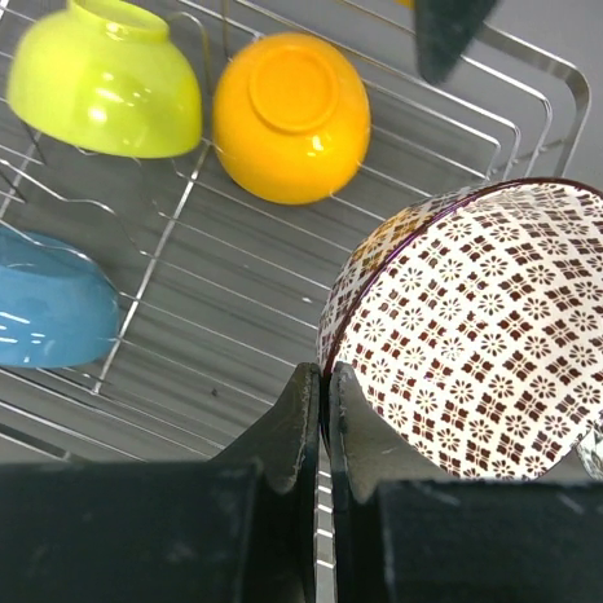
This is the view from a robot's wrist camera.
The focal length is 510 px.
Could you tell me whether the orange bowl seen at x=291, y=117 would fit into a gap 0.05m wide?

No

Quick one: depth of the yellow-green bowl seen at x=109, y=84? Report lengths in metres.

0.266

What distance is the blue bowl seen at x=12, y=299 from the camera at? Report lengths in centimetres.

26.8

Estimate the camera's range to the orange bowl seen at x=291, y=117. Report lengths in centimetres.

30.1

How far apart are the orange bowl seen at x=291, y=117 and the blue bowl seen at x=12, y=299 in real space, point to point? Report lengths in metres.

0.187

